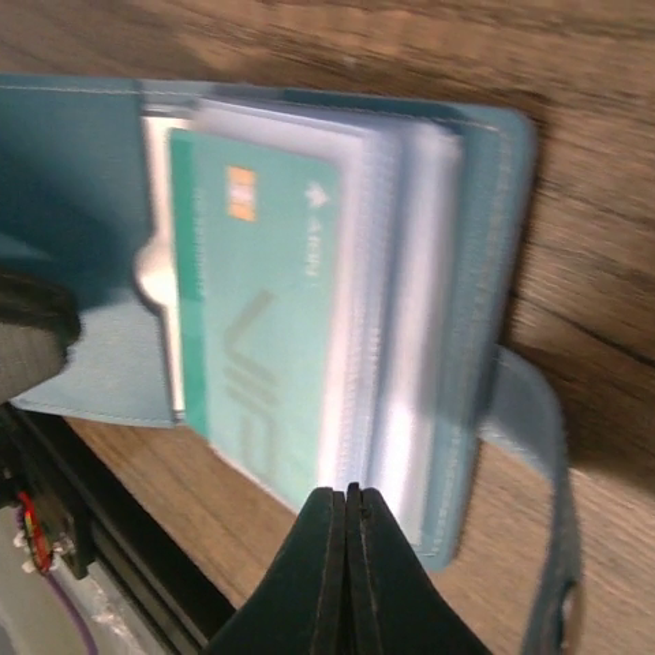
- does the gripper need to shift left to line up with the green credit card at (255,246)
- Yes
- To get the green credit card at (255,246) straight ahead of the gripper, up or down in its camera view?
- Up
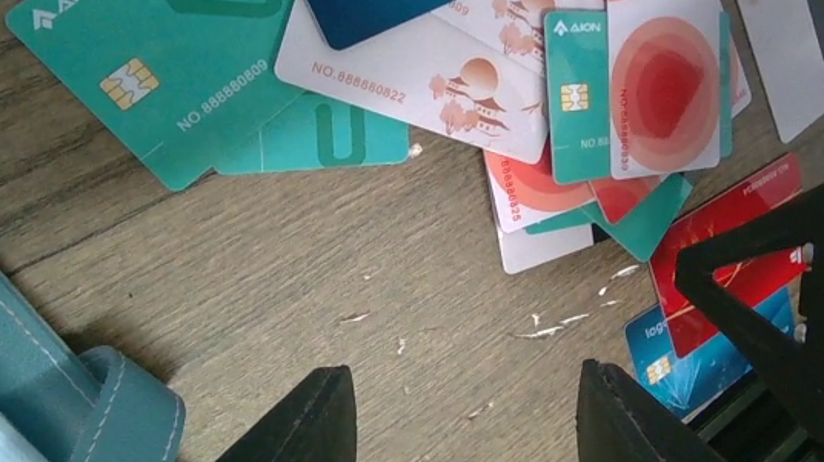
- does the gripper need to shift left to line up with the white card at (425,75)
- Yes
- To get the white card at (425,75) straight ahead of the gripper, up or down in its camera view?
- Up
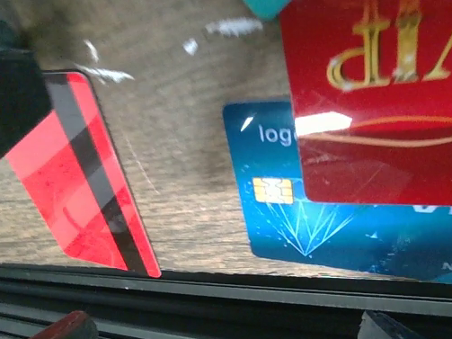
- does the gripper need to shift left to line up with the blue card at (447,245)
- No
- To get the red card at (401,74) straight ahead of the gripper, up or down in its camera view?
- Up
